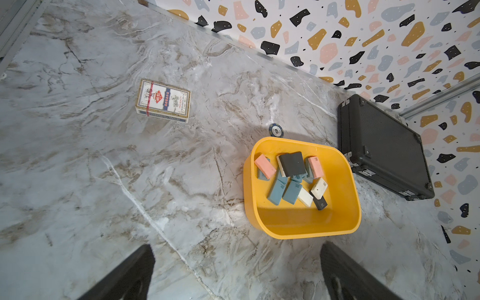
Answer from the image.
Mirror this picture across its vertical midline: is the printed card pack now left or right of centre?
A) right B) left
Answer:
A
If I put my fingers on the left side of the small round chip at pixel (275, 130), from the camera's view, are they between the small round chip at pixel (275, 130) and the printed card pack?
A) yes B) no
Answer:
A
